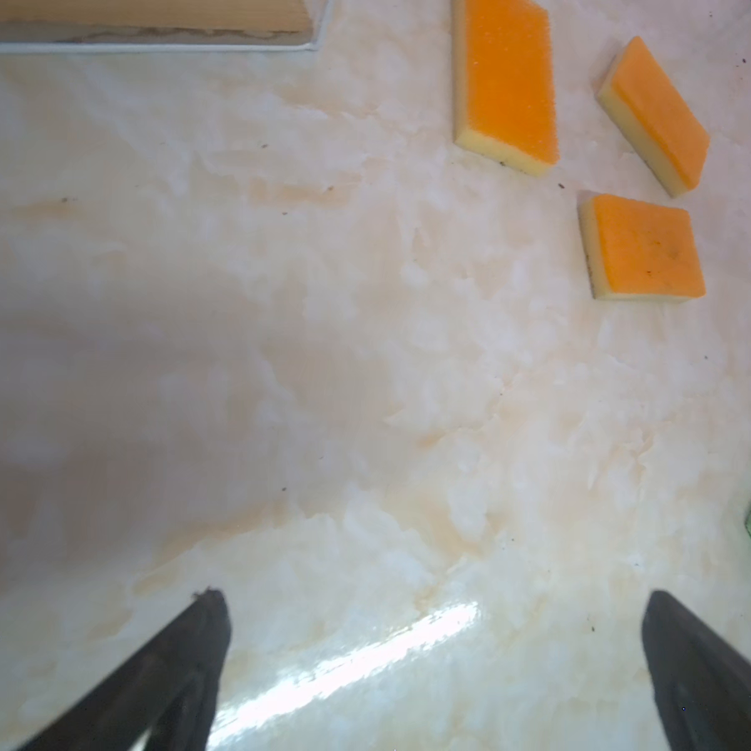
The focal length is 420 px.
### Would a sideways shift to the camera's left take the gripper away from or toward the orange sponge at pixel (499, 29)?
Away from.

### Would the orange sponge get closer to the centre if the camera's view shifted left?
No.

